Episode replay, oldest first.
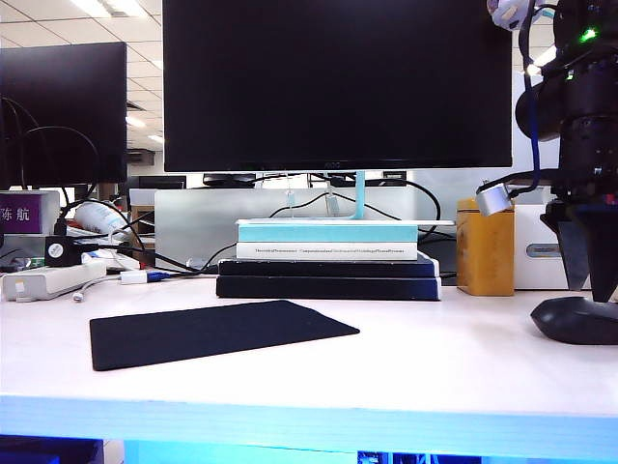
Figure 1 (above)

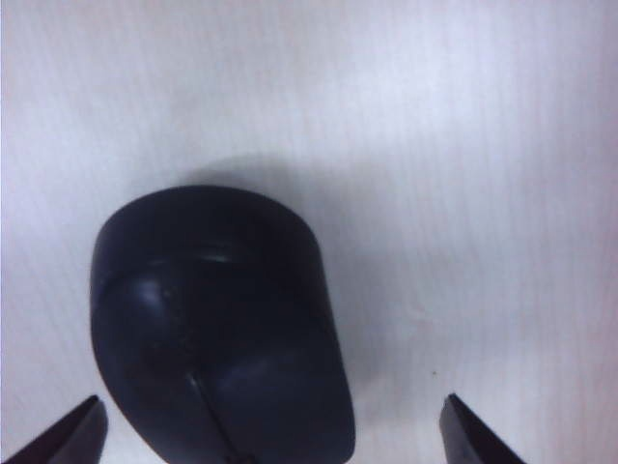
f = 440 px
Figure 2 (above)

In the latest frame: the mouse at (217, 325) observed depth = 98 mm
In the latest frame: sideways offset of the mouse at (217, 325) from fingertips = 13 mm to the left
